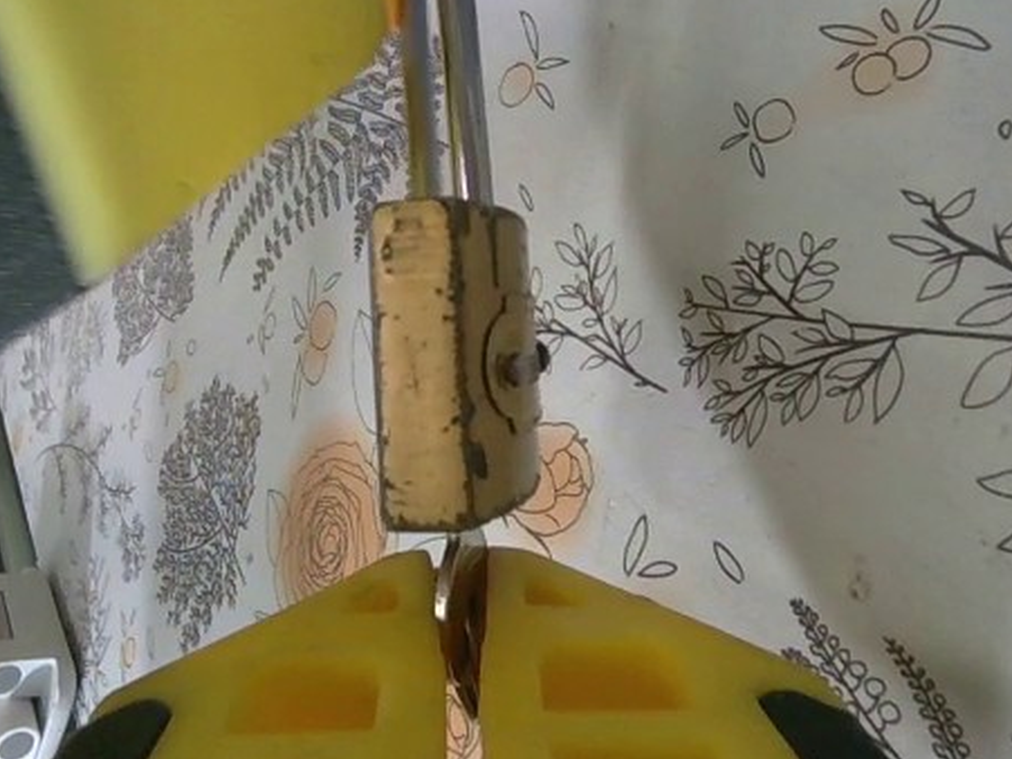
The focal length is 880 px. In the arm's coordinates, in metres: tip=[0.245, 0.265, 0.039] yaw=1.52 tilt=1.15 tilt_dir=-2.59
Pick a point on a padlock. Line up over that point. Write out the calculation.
Padlock: pixel (445, 367)
Spot straight below the gripper: (630, 602)
Gap right in the image ≈ 0.024 m (measured in the arm's xy plane; from this camera angle, the point appears left of the landing spot)
Gap up in the image ≈ 0.015 m
Image right, in the arm's axes = (cos(yaw), sin(yaw)) = (cos(1.52), sin(1.52)) = (0.051, 0.999)
Image up, in the arm's axes = (-sin(yaw), cos(yaw)) = (-0.999, 0.051)
Move = gap right × image right + gap up × image up = 0.024 × (0.051, 0.999) + 0.015 × (-0.999, 0.051) = (-0.014, 0.025) m
Target = tip + move = (0.245, 0.265) + (-0.014, 0.025) = (0.231, 0.290) m
Distance to move = √((-0.014)² + 0.025²) = 0.029 m
Lined up already (within 0.02 m)? 0.029 ≥ 0.02, so no
